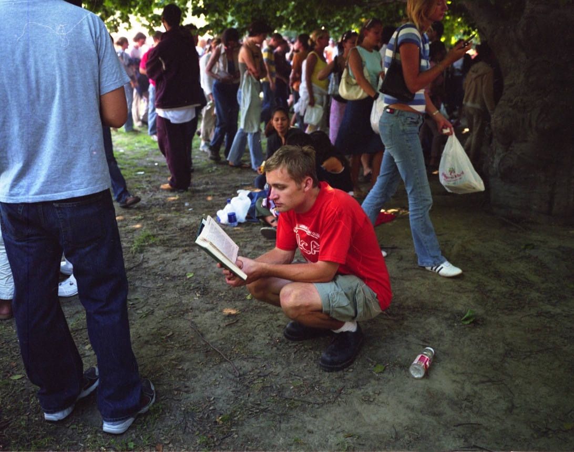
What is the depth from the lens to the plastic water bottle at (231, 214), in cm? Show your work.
Opposite edges: (228, 200), (233, 226)
Real size across the view ≈ 31.4 cm
Apparent size = √((233 − 228)² + (226 − 200)²) = 26 px
Focal length ≈ 500 px
Distance from the camera = focal length × real size / apparent size = 500 × 31.4 / 26 = 603.8 cm
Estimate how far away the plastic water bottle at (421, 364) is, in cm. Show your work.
Opposite edges: (431, 347), (413, 377)
Real size across the view ≈ 20.4 cm
Apparent size = √((431 − 413)² + (377 − 347)²) = 35 px
Distance from the camera = focal length × real size / apparent size = 500 × 20.4 / 35 = 291.4 cm
